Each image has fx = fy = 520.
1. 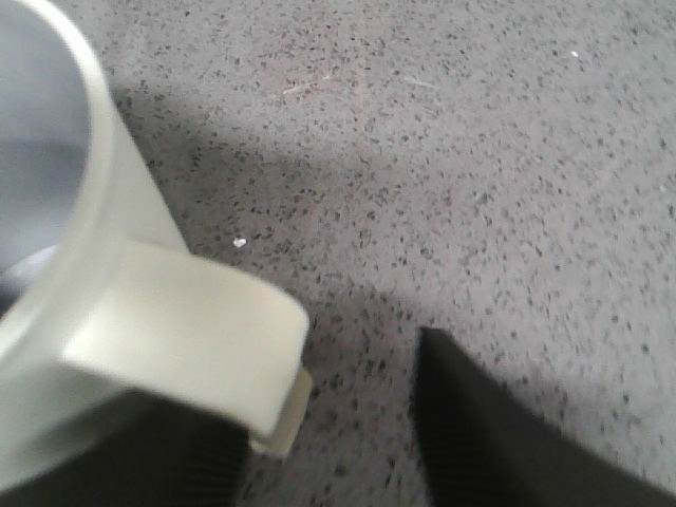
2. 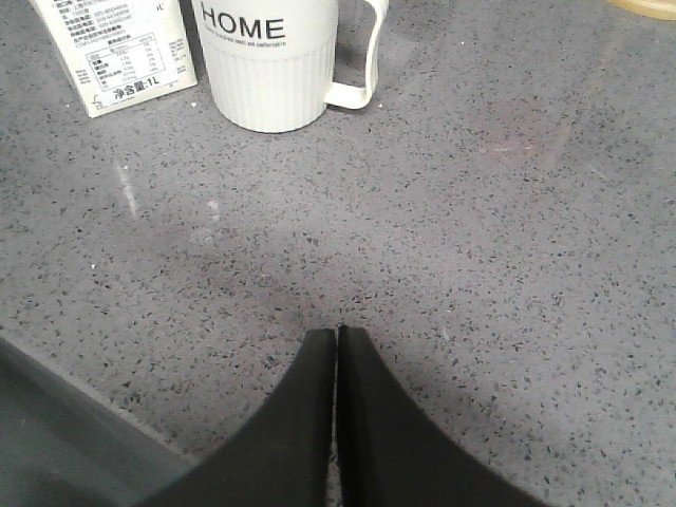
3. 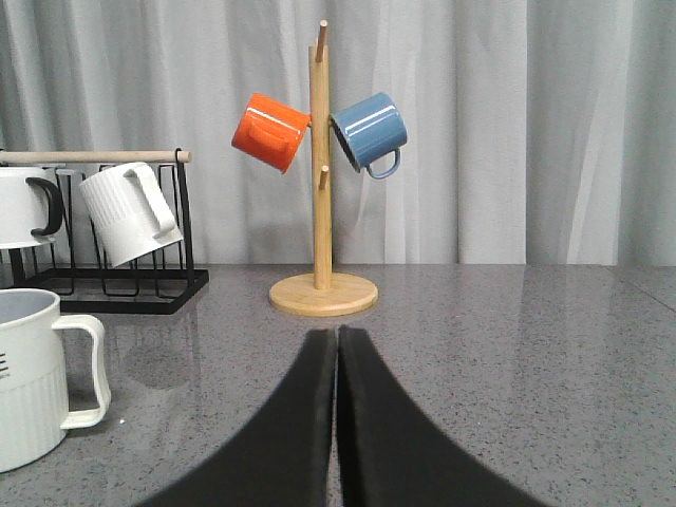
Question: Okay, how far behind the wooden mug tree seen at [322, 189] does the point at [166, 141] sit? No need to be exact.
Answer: 151mm

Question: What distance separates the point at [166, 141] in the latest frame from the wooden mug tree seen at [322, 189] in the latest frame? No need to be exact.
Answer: 294mm

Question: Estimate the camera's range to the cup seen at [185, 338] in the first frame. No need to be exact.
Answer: 70mm

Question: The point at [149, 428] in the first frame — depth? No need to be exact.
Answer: 76mm

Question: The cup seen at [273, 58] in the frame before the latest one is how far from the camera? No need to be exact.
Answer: 275mm

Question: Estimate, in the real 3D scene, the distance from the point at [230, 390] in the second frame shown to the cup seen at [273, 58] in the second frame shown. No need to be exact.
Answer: 169mm

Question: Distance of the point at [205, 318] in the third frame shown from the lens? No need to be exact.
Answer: 587mm

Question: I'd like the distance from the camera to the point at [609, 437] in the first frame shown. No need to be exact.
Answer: 145mm

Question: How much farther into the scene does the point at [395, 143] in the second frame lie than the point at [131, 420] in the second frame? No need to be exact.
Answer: 100mm

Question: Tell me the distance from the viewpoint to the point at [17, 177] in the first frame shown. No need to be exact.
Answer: 138mm

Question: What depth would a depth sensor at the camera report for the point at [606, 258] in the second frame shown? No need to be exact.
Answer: 277mm

